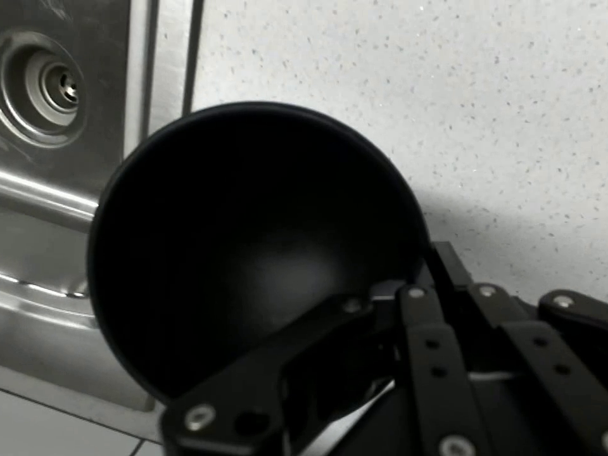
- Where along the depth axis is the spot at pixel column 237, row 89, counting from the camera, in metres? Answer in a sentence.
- The distance between the lens and the spot at pixel column 237, row 89 is 0.329 m.
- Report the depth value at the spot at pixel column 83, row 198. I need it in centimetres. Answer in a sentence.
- Relative to the camera, the spot at pixel column 83, row 198 sits at a depth of 45.5 cm.
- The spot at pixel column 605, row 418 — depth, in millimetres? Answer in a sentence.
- The range from the camera to the spot at pixel column 605, row 418 is 71 mm.
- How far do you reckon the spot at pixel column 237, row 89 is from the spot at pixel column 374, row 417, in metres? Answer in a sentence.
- The distance from the spot at pixel column 237, row 89 to the spot at pixel column 374, row 417 is 0.282 m.
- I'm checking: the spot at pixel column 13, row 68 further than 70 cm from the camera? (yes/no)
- No.
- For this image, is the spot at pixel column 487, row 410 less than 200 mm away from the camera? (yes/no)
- Yes.
